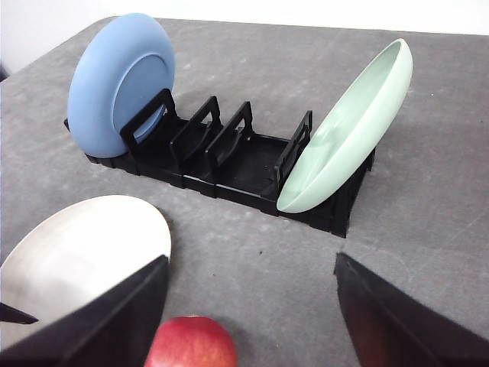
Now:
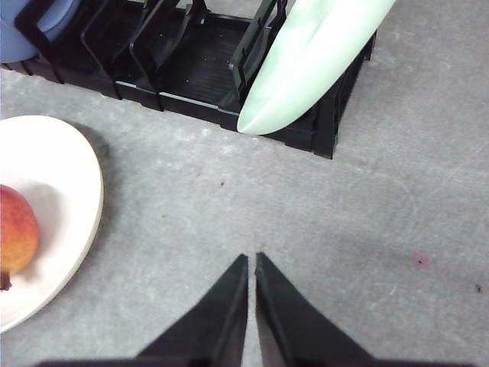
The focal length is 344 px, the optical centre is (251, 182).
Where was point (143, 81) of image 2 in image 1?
[205, 176]
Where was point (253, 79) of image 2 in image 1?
[285, 179]
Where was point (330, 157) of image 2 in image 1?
[344, 237]
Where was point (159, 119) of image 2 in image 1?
[212, 204]
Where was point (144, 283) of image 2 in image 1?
hidden
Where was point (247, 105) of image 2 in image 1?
[282, 195]
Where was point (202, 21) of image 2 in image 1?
[248, 138]
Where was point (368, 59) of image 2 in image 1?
[369, 170]
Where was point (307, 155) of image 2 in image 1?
[326, 234]
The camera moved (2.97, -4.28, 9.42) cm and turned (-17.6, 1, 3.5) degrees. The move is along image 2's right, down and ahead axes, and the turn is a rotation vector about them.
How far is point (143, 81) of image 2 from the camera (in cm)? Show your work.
Match in image 1: (205, 176)
Lens distortion: small
Corrected for the turn = (205, 176) rotated by (17.6, -1, -3.5) degrees = (193, 69)
Disparity in x = 193 − 143 = 50 px
Pixels from centre = 193 − 251 = -58 px
Depth = (focal length × move right − pixels from centre × move ahead) ÷ disparity = (344 × 2.97 − (-58) × 9.42) ÷ 50 = (1021.68 − (-546.36)) ÷ 50 = 1568.04 ÷ 50 = 31.4 cm
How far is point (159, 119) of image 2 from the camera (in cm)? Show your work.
Match in image 1: (212, 204)
Lens distortion: small
Corrected for the turn = (212, 204) rotated by (17.6, -1, -3.5) degrees = (203, 99)
Disparity in x = 203 − 159 = 44 px
Pixels from centre = 203 − 251 = -48 px
Depth = (focal length × move right − pixels from centre × move ahead) ÷ disparity = (344 × 2.97 − (-48) × 9.42) ÷ 44 = (1021.68 − (-452.16)) ÷ 44 = 1473.84 ÷ 44 = 33.5 cm
